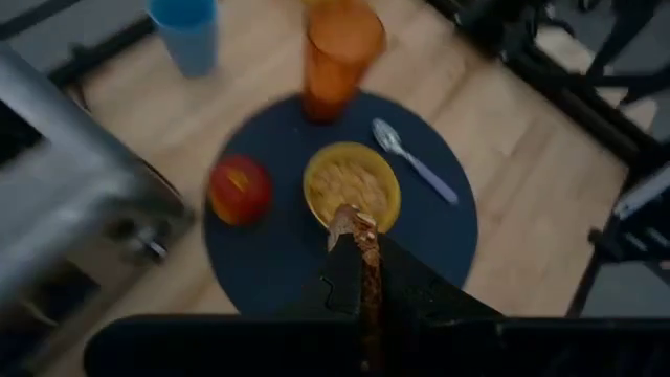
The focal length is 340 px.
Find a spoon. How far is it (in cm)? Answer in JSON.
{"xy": [387, 136], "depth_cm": 51.1}
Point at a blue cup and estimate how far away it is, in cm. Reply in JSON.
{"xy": [184, 17], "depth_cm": 43.5}
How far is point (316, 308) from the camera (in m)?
0.061
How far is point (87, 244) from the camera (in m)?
0.248
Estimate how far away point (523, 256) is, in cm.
51.1
